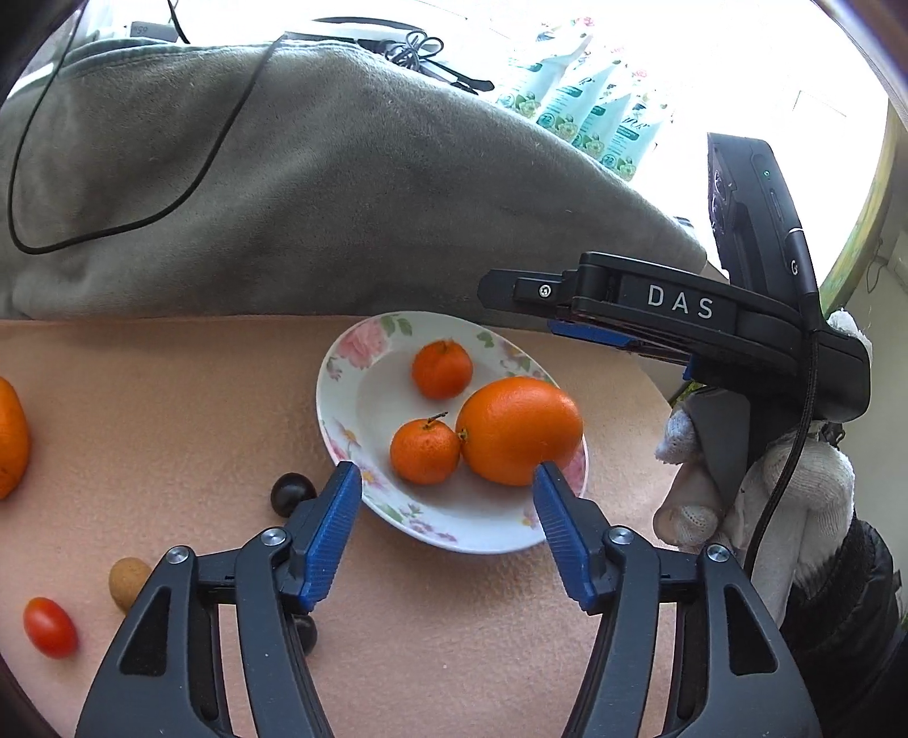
Between the big orange at <520, 430> and the dark berry at <291, 493>, the lens is nearest to the dark berry.
The camera sees the peach cloth at <169, 409> at a depth of 6.1 in.
The width of the small tangerine at <425, 452> is 1.5 in.
